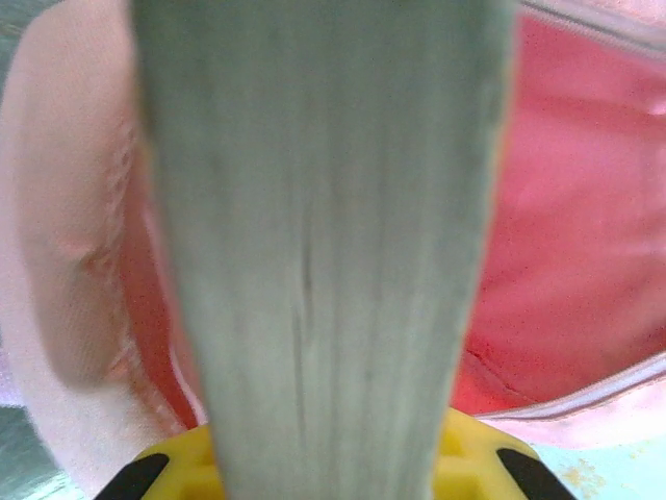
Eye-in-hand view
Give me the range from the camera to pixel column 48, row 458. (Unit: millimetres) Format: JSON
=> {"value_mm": 211}
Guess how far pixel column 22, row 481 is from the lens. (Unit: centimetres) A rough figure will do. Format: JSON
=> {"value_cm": 20}
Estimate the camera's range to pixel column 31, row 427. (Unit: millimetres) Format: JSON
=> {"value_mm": 207}
